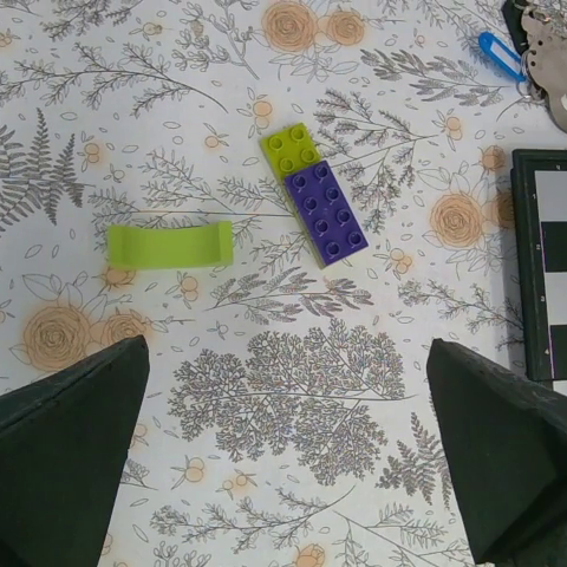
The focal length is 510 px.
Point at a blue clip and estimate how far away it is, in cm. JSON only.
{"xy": [501, 53], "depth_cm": 37.3}
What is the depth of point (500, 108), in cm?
37.4
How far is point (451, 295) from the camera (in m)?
0.354
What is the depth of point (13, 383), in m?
0.312
